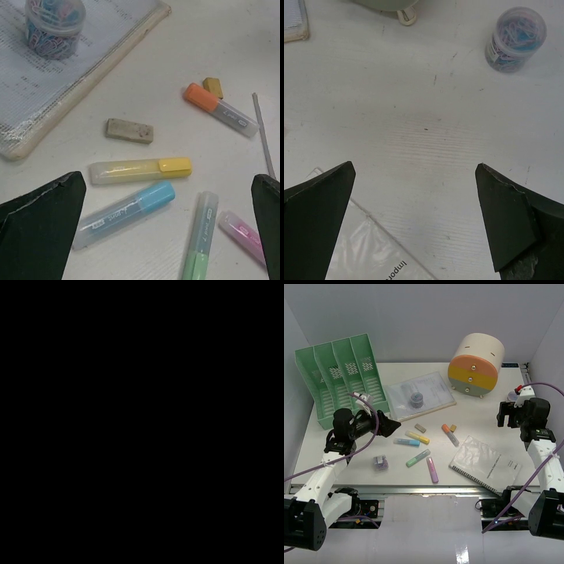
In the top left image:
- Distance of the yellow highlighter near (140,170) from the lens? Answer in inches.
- 13.3 in
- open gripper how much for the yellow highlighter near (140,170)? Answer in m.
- 0.023 m
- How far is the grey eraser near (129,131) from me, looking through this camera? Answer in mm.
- 353 mm
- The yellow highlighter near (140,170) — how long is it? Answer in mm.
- 117 mm
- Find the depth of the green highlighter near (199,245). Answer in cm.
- 33.3 cm
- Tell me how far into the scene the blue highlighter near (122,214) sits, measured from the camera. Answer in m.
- 0.310 m
